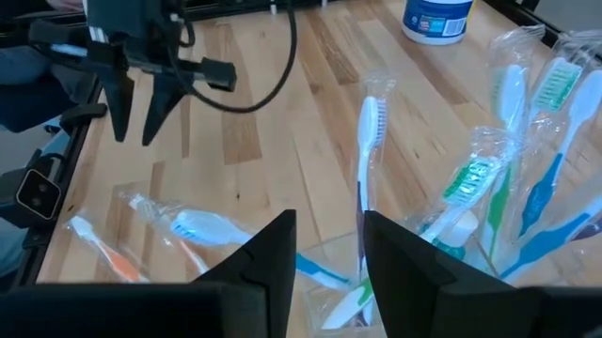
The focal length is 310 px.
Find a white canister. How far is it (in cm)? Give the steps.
Position in the image: (434, 22)
Edges: (403, 22), (466, 22)
Apparent size = 466 - 403 = 63 px
True size: about 9.8 cm
Distance from the camera = focal length * true size / apparent size = 310 * 9.8 / 63 = 48.2 cm
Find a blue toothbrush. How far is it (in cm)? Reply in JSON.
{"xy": [550, 238], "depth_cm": 18.6}
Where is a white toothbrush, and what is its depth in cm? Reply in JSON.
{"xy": [358, 299], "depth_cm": 21.7}
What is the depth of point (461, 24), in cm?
49.2
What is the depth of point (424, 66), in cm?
48.2
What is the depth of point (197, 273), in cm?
28.7
